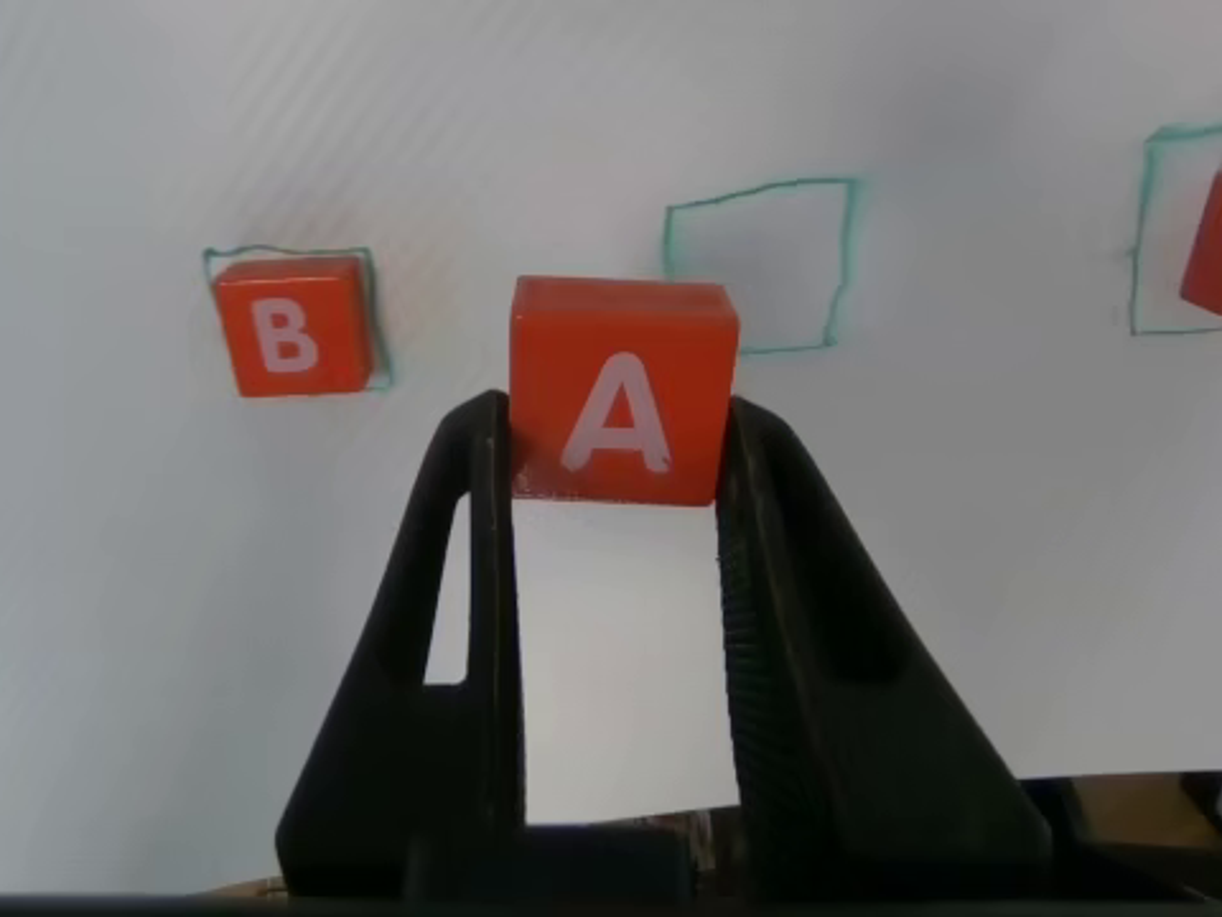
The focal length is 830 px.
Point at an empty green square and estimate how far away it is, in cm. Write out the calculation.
Location: (757, 261)
Edges: (665, 275), (851, 261)
Apparent size = sqrt((851 - 665)**2 + (275 - 261)**2) = 187 px
True size ~ 4.3 cm
Depth = focal length * true size / apparent size = 830 * 4.3 / 187 = 19.1 cm
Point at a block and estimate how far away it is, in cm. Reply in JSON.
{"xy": [619, 388], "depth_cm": 11.2}
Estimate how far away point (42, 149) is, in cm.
18.3
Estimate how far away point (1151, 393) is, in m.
0.208
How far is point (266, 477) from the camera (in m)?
0.223
